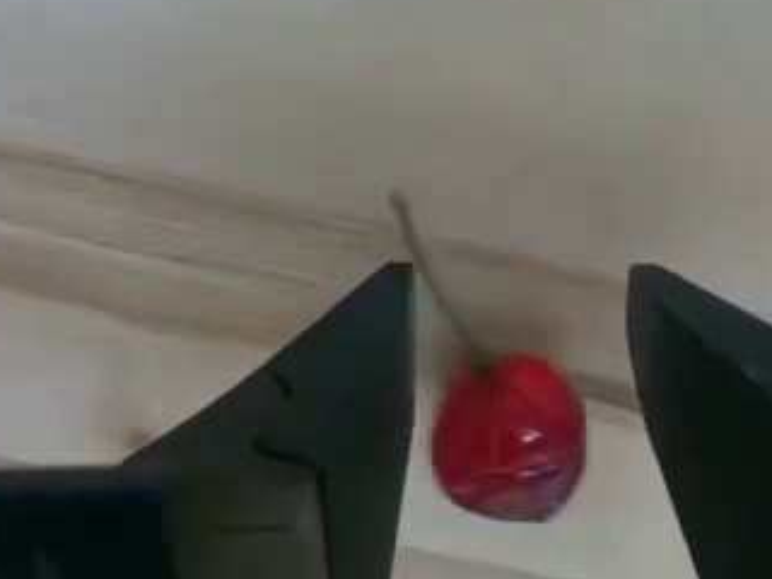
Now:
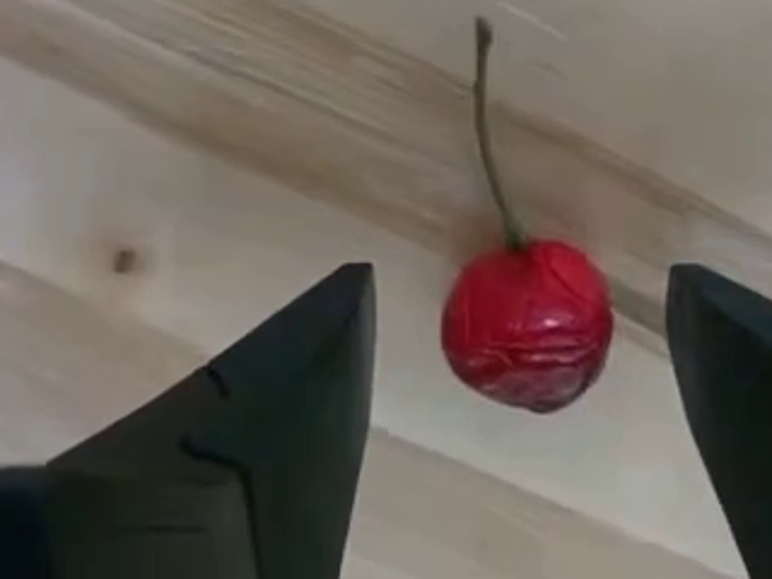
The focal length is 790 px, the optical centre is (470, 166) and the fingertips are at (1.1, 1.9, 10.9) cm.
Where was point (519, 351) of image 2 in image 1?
[504, 470]
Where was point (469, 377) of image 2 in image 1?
[466, 502]
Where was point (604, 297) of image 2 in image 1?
[573, 400]
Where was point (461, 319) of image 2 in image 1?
[448, 450]
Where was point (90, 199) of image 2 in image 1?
[93, 391]
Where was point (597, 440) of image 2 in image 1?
[597, 529]
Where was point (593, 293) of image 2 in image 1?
[561, 400]
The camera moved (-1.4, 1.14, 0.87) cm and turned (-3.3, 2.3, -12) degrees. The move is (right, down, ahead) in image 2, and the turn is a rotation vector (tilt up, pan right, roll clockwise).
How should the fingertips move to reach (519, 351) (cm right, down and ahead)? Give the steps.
Match in image 1: (504, 470)
Lens distortion: small
With the camera's turn undone = (504, 470) rotated by (3.3, -2.3, 12) degrees = (414, 416)
Parallax in x = 414 - 519 = -105 px
Pixels from centre = 414 - 470 = -56 px
Depth = (focal length × move right - pixels from centre × move ahead) / parallax = (790 × (-1.4) - (-56) × 0.87) / (-105) = (-1106 - (-48.72)) / (-105) = -1057.28 / (-105) = 10.1 cm
Right of the camera = (x - centre x) × depth / focal length = (519 - 470) × 10.1 / 790 = 0.6 cm
Down from the camera = (y - centre y) × depth / focal length = (351 - 166) × 10.1 / 790 = 2.4 cm
From the fingertips = (right, down, depth) - fingertips = (0.6, 2.4, 10.1) - (1.1, 1.9, 10.9) = (-0.5, 0.5, -0.8) cm
If I closed now, would that point be between the fingertips? yes
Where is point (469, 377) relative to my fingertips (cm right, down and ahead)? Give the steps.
Match in image 1: (466, 502)
Lens distortion: small
With the camera's turn undone = (466, 502) rotated by (3.3, -2.3, 12) degrees = (371, 439)
Parallax in x = 371 - 469 = -98 px
Pixels from centre = 371 - 470 = -99 px
Depth = (focal length × move right - pixels from centre × move ahead) / parallax = (790 × (-1.4) - (-99) × 0.87) / (-98) = (-1106 - (-86.13)) / (-98) = -1019.87 / (-98) = 10.4 cm
Right of the camera = (x - centre x) × depth / focal length = (469 - 470) × 10.4 / 790 = 0.0 cm
Down from the camera = (y - centre y) × depth / focal length = (377 - 166) × 10.4 / 790 = 2.8 cm
From the fingertips = (right, down, depth) - fingertips = (0.0, 2.8, 10.4) - (1.1, 1.9, 10.9) = (-1.1, 0.9, -0.5) cm
If I closed now, would that point be between the fingertips? yes
